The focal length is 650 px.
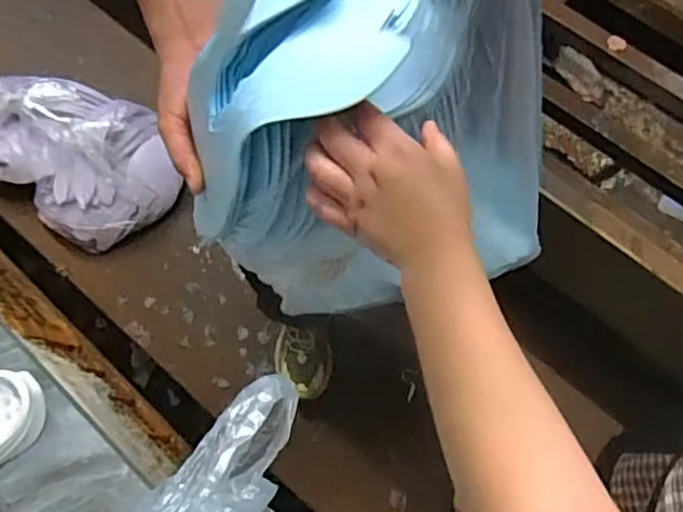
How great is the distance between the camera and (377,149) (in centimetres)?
43.7

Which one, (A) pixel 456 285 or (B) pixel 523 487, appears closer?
(B) pixel 523 487

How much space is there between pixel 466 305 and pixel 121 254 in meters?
1.270

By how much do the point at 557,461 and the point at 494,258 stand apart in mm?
457

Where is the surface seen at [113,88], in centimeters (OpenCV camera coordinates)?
(-65.0, -47.7, 194.1)

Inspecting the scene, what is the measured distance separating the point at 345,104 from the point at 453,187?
0.289 feet

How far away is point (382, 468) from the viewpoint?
4.256 feet

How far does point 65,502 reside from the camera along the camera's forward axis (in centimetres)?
70.8

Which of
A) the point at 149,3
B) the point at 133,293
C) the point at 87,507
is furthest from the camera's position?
the point at 133,293

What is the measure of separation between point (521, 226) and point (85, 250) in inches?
43.58

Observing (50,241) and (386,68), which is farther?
(50,241)

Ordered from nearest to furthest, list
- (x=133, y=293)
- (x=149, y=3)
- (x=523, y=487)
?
1. (x=523, y=487)
2. (x=149, y=3)
3. (x=133, y=293)

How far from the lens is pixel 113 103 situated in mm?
1547

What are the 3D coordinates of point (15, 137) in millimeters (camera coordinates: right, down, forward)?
(-715, -256, 1494)

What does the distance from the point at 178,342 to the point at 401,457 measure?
21.08 inches

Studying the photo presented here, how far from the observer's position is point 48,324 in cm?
153.7

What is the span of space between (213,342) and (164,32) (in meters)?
0.945

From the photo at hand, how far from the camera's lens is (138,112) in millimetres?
1517

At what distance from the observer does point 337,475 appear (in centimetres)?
127.7

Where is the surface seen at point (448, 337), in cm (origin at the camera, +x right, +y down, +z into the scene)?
(6.2, 4.7, 37.0)

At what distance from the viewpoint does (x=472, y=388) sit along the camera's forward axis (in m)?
0.343

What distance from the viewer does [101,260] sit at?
1511 mm

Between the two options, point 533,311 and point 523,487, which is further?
point 533,311
